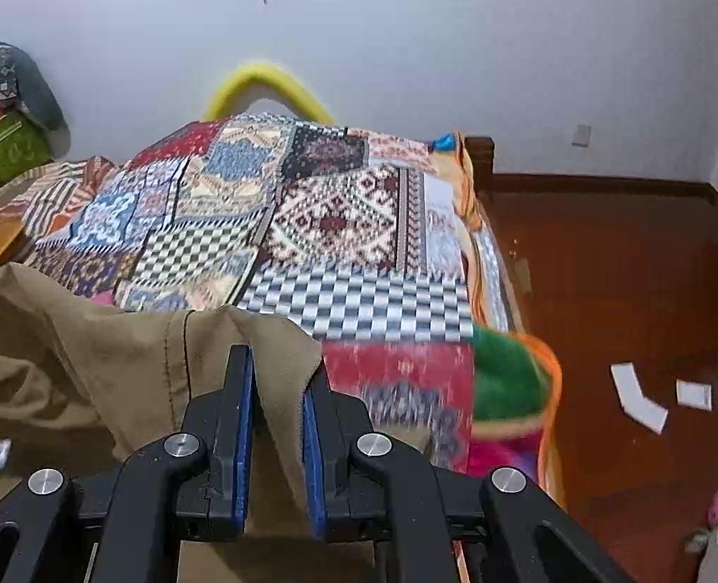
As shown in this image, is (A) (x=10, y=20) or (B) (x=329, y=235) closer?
(B) (x=329, y=235)

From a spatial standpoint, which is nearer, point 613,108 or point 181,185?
point 181,185

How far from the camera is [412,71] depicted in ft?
4.583

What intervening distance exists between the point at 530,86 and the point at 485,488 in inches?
66.00

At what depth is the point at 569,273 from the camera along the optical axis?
1315 mm

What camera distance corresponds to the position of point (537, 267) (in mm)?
1343

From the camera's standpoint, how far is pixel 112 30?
4.016 ft

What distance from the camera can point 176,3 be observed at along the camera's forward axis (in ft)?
3.895

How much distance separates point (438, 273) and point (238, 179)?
380 millimetres

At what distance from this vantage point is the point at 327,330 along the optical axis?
1.465 ft

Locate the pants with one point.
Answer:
(85,346)

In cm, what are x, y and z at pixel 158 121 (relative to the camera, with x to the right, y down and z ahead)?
(-77.1, -67.1, 149.5)

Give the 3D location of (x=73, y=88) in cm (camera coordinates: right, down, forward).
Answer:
(-113.9, -83.0, 136.4)

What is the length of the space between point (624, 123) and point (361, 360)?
5.623ft

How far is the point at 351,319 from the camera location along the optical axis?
0.451 m

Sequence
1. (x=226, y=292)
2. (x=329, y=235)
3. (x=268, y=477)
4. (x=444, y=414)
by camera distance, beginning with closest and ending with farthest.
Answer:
1. (x=268, y=477)
2. (x=444, y=414)
3. (x=226, y=292)
4. (x=329, y=235)

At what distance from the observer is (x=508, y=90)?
1.430m

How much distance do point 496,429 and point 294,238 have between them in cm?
34.1
